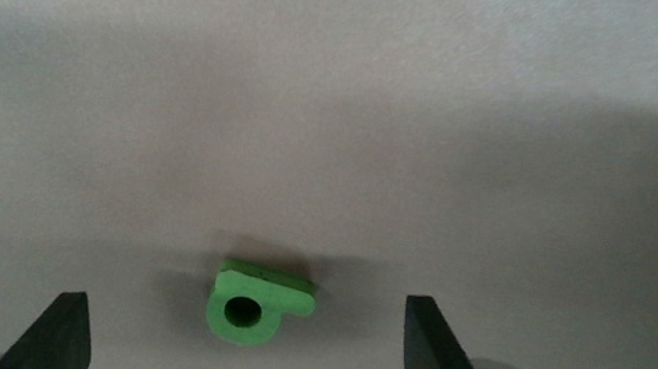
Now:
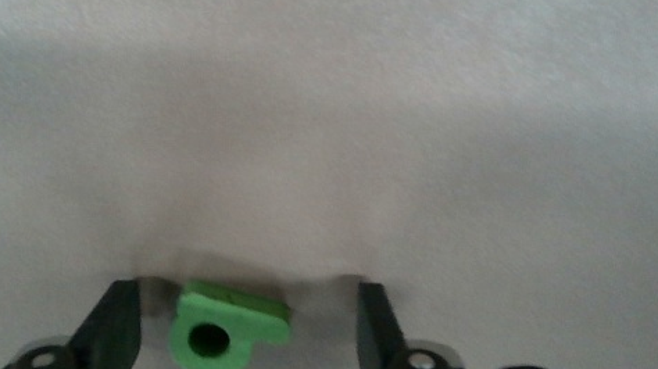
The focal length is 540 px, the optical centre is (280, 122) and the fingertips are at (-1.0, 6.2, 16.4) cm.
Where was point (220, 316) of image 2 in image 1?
[253, 290]
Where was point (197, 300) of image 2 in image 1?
[233, 276]
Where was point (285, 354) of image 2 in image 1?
[309, 324]
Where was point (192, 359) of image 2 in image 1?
[227, 328]
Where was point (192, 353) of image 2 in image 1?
[227, 322]
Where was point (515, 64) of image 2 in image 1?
[522, 73]
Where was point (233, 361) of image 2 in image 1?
[264, 330]
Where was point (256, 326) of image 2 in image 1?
[284, 300]
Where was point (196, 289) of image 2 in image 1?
[232, 266]
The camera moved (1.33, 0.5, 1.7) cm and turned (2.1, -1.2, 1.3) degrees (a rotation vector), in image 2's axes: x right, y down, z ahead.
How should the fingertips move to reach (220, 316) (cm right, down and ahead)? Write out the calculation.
In image 1: (253, 290)
Lens distortion: small
With the camera's turn undone = (253, 290) rotated by (-2.1, 1.2, -1.3) degrees = (268, 312)
Shift in x = 268 - 220 = 48 px
Pixels from centre = 268 - 280 = -12 px
Depth = (focal length · move right - pixels from centre · move ahead) / shift = (540 · 1.33 - (-12) · 1.7) / 48 = (718.2 - (-20.4)) / 48 = 738.6 / 48 = 15.4 cm
Right of the camera = (x - centre x) · depth / focal length = (220 - 280) · 15.4 / 540 = -1.7 cm
Down from the camera = (y - centre y) · depth / focal length = (316 - 122) · 15.4 / 540 = 5.5 cm
Offset = (right, down, depth) - fingertips = (-1.7, 5.5, 15.4) - (-1.0, 6.2, 16.4) = (-0.7, -0.7, -1.0) cm
Is that point where the fingertips would close? yes
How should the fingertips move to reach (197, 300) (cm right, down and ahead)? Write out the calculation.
In image 1: (233, 276)
Lens distortion: small
With the camera's turn undone = (233, 276) rotated by (-2.1, 1.2, -1.3) degrees = (248, 298)
Shift in x = 248 - 197 = 51 px
Pixels from centre = 248 - 280 = -32 px
Depth = (focal length · move right - pixels from centre · move ahead) / shift = (540 · 1.33 - (-32) · 1.7) / 51 = (718.2 - (-54.4)) / 51 = 772.6 / 51 = 15.1 cm
Right of the camera = (x - centre x) · depth / focal length = (197 - 280) · 15.1 / 540 = -2.3 cm
Down from the camera = (y - centre y) · depth / focal length = (300 - 122) · 15.1 / 540 = 5.0 cm
Offset = (right, down, depth) - fingertips = (-2.3, 5.0, 15.1) - (-1.0, 6.2, 16.4) = (-1.3, -1.2, -1.3) cm
Is that point where the fingertips would close? maybe
